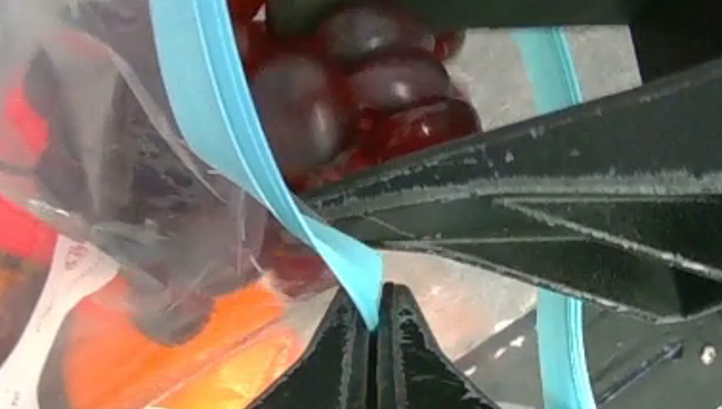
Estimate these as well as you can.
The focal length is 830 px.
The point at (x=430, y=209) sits 13 centimeters from the camera.
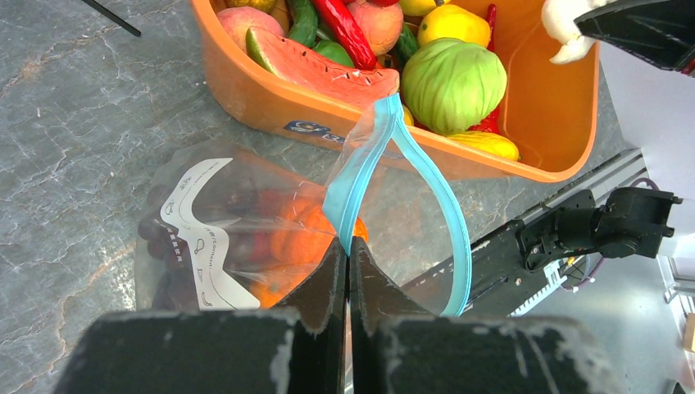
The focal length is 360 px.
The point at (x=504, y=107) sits 46 centimeters from the camera.
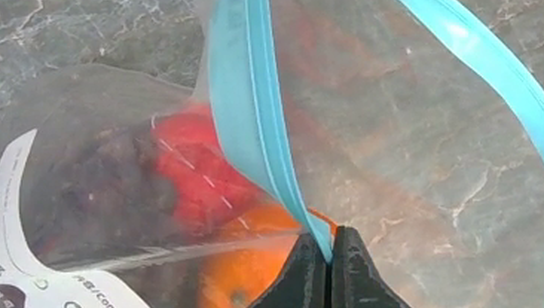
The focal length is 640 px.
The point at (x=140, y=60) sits 35 centimeters from the camera.
